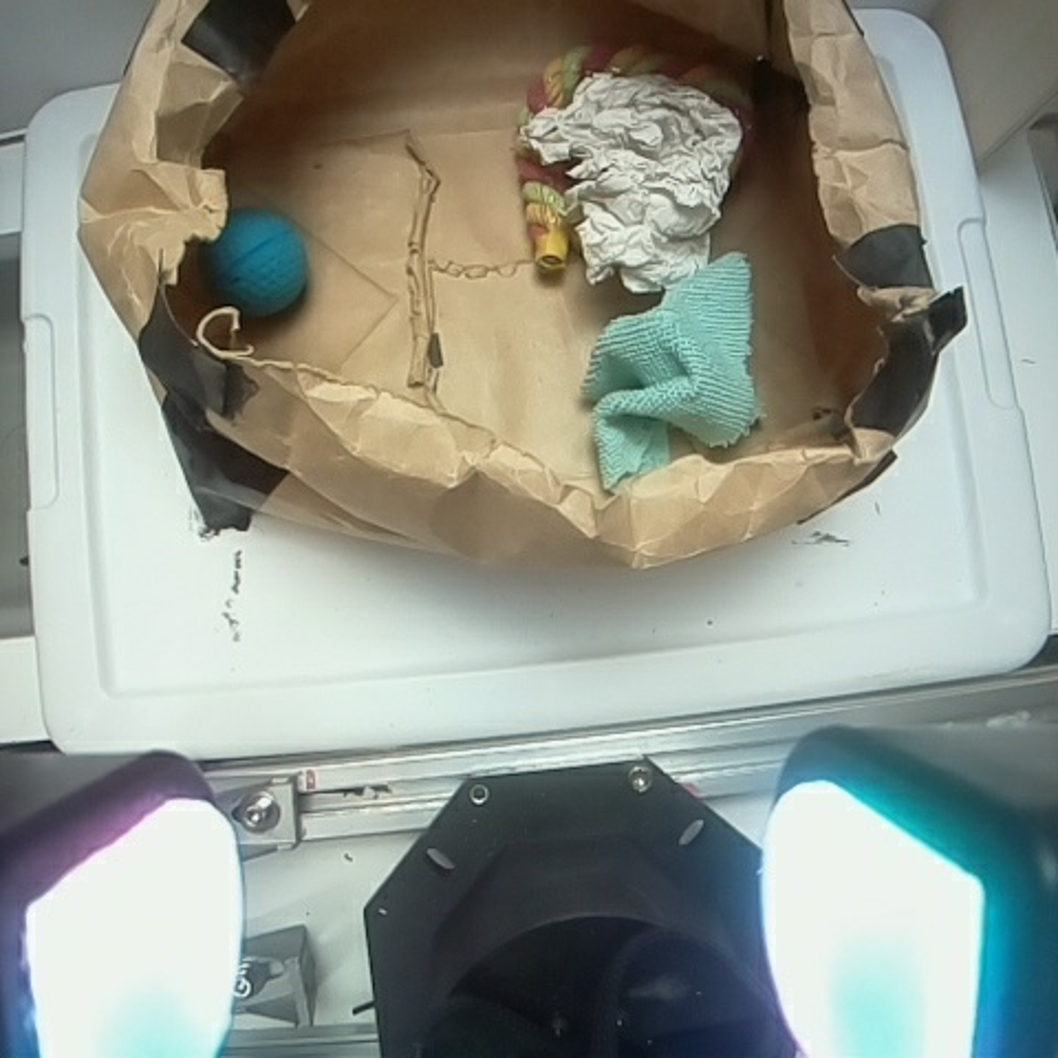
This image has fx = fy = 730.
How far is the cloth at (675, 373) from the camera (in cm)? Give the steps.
Real span ≈ 5.4 cm
Opposite edges: (651, 308), (702, 444)
Apparent span = √((702 - 651)² + (444 - 308)²) = 145 px
Depth = focal length × real span / apparent span = 730 × 5.4 / 145 = 27.2 cm
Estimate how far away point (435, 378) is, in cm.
29.9
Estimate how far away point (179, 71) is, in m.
0.207
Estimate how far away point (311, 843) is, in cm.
28.6
